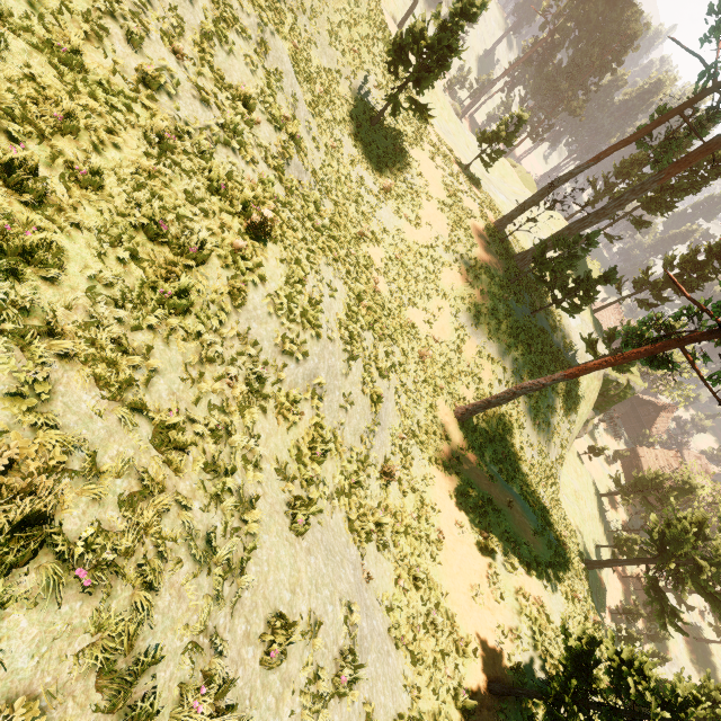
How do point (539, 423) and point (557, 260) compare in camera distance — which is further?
point (539, 423)

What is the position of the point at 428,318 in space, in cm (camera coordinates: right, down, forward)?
(409, -253, 2162)

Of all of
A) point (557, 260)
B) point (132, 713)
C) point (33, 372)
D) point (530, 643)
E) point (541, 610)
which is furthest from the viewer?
point (557, 260)

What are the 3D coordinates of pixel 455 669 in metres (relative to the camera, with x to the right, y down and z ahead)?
(2.80, 9.11, 10.62)

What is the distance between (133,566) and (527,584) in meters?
15.6

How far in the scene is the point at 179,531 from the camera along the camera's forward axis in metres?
3.82

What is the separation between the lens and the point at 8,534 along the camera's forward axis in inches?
98.6

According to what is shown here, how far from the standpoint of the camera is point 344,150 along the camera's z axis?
2072cm

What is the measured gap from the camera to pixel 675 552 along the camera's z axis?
2506cm

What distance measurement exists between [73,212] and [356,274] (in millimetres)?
11800

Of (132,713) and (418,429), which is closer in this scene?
(132,713)

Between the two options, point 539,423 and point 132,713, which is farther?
point 539,423

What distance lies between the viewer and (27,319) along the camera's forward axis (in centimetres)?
348

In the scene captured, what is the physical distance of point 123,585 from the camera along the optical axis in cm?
307

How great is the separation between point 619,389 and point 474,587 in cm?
3506

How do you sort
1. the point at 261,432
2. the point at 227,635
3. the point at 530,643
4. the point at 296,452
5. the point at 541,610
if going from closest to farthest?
1. the point at 227,635
2. the point at 261,432
3. the point at 296,452
4. the point at 530,643
5. the point at 541,610

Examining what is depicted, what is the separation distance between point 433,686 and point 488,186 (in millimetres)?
39654

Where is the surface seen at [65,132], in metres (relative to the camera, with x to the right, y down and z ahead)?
(-4.18, -3.24, 5.12)

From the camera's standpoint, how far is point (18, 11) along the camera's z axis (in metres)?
5.39

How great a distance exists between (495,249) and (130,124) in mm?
26232

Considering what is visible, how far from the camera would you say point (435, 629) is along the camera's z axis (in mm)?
10930

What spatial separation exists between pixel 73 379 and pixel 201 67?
9397 mm

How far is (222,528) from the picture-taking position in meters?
4.59
